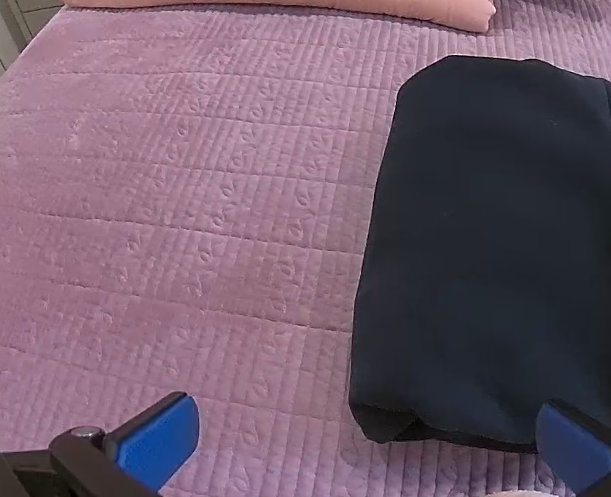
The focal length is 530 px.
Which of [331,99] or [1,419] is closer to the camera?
[1,419]

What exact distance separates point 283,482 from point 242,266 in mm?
129

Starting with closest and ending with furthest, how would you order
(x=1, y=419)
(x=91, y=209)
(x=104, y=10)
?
(x=1, y=419)
(x=91, y=209)
(x=104, y=10)

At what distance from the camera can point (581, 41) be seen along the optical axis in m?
0.445

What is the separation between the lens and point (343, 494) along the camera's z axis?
23.8cm

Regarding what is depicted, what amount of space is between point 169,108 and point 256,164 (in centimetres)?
10.7

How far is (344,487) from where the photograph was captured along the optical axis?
0.240 metres

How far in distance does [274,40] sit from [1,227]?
285 mm

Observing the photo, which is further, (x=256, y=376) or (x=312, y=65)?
(x=312, y=65)

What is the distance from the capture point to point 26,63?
1.604 feet

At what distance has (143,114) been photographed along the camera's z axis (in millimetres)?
407

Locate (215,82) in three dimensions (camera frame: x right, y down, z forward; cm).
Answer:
(-7.8, -13.8, 41.9)

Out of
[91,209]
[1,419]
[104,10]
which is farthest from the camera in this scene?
[104,10]

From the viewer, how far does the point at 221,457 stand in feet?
0.821

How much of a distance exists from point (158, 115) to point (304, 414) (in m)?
0.268

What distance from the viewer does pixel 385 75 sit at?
417mm

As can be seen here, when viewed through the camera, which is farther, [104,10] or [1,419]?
[104,10]

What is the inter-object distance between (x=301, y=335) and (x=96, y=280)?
140 millimetres

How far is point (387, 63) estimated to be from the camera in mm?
426

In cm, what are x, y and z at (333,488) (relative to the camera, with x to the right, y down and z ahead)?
(1.2, 11.9, 24.0)

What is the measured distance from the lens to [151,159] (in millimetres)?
376

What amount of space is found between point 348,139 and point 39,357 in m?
0.258

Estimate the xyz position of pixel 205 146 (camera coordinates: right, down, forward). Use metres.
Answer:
(-0.075, -0.075, 0.377)
